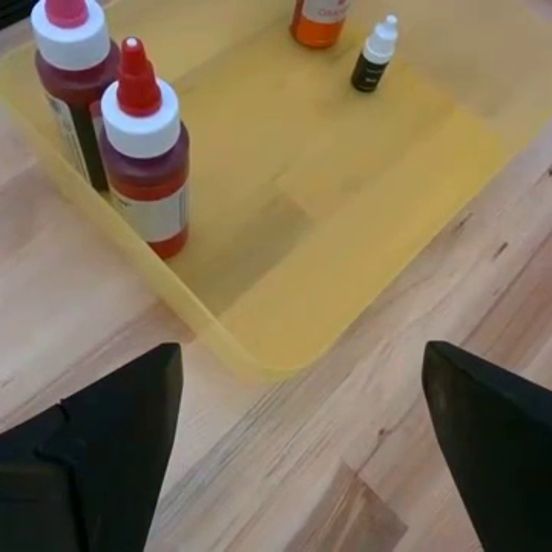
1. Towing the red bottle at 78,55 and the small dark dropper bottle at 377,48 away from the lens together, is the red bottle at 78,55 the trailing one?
yes
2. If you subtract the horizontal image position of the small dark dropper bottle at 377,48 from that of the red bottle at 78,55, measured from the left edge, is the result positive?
no
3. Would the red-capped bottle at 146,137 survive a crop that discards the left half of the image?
no
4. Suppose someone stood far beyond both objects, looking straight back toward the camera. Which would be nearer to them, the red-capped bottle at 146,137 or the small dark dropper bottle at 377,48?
the small dark dropper bottle
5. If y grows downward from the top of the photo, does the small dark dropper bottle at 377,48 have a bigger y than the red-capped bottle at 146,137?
no
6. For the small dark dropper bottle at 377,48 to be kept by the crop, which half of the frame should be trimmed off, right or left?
left
